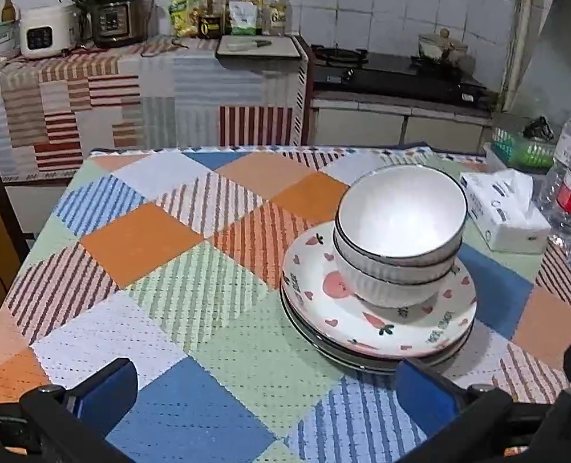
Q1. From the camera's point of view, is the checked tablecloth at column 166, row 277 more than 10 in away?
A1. yep

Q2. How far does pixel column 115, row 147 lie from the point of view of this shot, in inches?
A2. 56.2 in

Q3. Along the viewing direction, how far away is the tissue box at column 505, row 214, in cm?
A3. 52.2 cm

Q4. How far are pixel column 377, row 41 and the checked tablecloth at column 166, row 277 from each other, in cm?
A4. 161.0 cm

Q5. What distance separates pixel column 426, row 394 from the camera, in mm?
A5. 119 mm

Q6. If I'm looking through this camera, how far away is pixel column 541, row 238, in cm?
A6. 52.5 cm

